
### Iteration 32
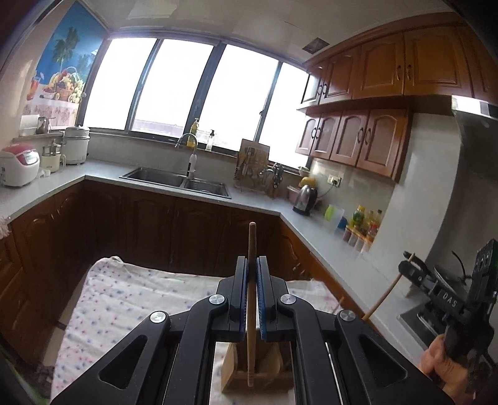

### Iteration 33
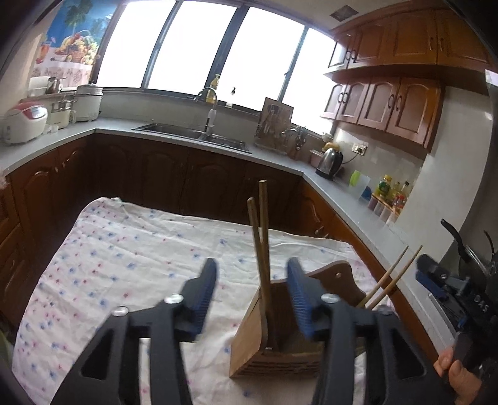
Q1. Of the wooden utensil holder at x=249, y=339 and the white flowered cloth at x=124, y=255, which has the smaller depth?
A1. wooden utensil holder

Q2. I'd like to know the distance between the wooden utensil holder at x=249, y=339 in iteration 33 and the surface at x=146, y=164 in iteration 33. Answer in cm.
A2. 116

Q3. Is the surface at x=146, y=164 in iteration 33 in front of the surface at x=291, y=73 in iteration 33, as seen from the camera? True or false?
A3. true

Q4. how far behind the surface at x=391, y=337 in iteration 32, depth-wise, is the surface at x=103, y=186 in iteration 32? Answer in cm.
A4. 58

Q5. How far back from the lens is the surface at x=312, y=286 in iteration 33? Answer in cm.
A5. 8

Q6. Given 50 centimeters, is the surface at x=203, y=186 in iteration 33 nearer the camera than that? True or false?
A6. false

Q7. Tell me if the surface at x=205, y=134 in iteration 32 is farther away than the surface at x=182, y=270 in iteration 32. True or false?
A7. true

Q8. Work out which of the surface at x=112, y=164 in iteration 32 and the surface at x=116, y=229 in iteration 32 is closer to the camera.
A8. surface at x=116, y=229 in iteration 32

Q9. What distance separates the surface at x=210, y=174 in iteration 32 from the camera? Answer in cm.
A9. 171

